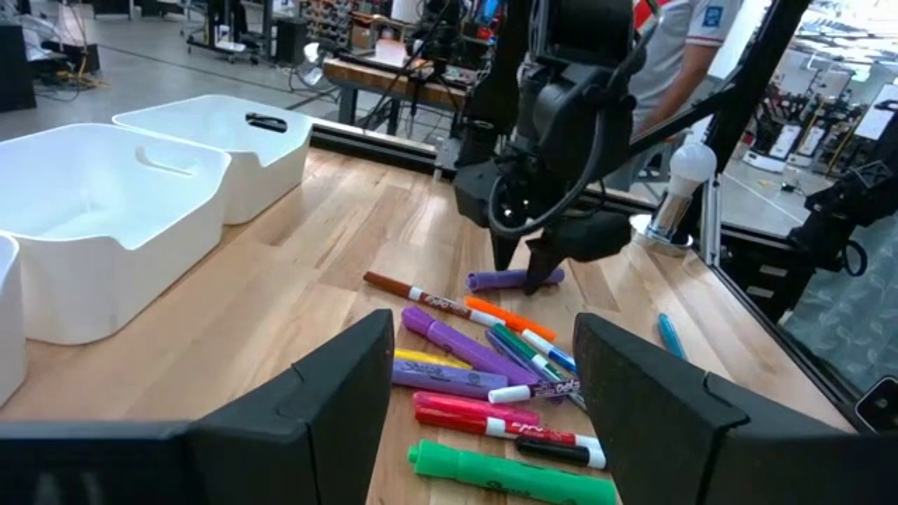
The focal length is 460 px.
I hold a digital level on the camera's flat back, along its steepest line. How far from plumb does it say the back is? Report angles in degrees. ~27 degrees
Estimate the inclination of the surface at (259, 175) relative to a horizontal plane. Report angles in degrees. ~86 degrees
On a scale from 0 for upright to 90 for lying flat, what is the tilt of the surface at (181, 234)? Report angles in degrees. ~4 degrees
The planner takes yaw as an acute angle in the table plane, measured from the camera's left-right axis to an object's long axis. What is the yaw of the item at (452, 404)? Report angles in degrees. ~0 degrees
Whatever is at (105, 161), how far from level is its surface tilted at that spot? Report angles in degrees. ~87 degrees
